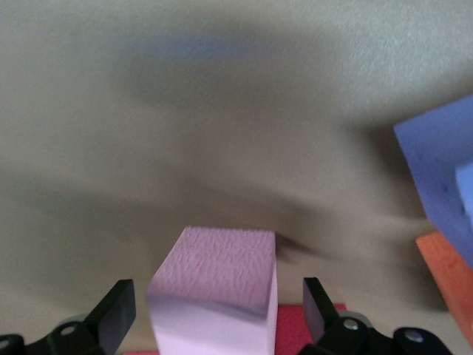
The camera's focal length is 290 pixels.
How far must the fingertips go to be at the pale pink matte cube in mm? Answer in JSON. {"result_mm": 39}
